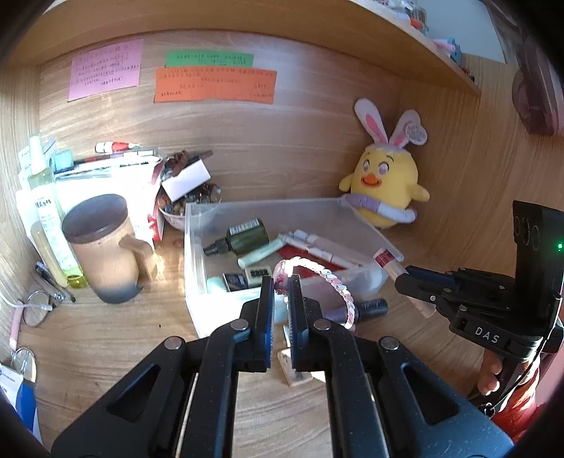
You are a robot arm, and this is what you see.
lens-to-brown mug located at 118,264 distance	182mm
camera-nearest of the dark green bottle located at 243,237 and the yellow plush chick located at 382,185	The dark green bottle
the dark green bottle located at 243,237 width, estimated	40mm
